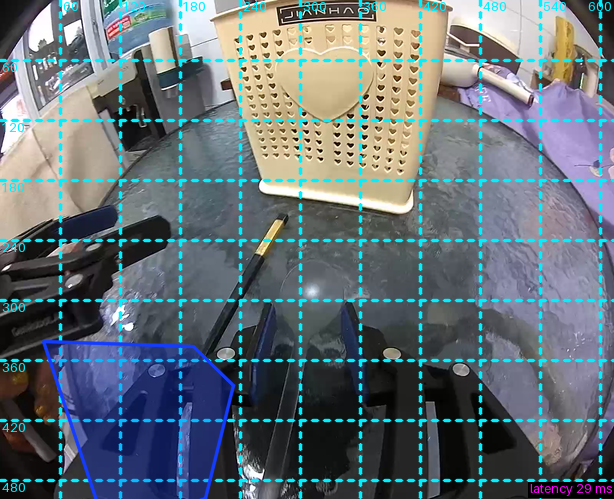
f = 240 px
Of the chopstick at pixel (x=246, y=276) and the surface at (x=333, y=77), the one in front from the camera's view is the surface at (x=333, y=77).
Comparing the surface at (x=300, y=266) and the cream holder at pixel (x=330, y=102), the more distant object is the surface at (x=300, y=266).
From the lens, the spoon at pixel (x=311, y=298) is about 142 millimeters away.
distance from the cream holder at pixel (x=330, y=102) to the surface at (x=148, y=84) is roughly 827 millimeters
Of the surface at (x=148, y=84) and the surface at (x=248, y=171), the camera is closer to the surface at (x=248, y=171).
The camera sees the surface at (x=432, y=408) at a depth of 94 millimeters.
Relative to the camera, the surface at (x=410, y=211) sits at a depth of 180 millimeters.
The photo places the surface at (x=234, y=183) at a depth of 225 millimeters.
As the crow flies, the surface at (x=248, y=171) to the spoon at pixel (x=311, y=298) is 161 millimeters.
